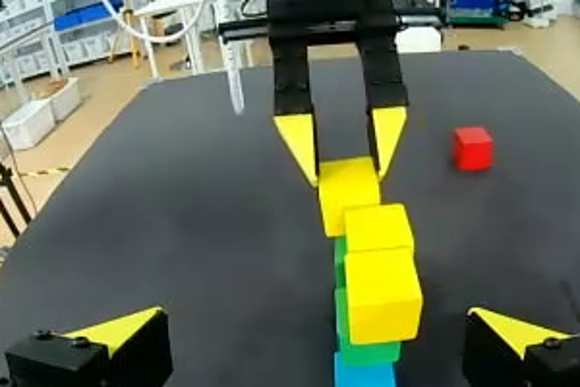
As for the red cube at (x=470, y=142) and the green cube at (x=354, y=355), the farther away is the red cube.
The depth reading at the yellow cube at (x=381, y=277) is 165 millimeters.
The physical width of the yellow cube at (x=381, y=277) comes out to 29 millimeters.
